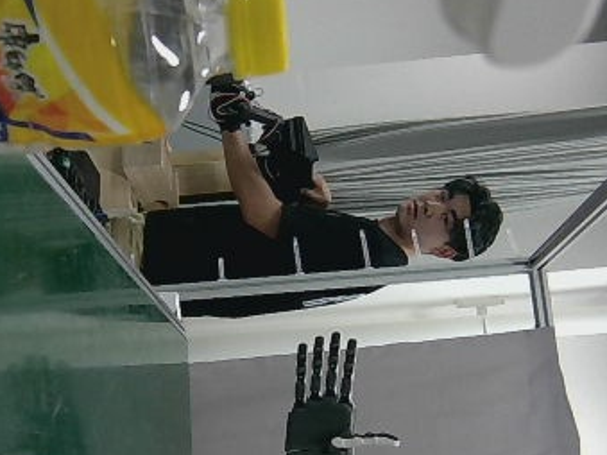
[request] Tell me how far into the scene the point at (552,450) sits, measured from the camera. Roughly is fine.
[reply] 149 centimeters
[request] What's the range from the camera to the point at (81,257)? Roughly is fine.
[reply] 74 centimeters
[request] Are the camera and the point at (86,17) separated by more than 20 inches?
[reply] no
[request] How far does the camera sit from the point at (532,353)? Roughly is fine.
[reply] 155 centimeters
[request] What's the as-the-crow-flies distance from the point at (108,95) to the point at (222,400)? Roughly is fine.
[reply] 136 centimeters
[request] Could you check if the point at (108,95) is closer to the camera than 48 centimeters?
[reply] yes
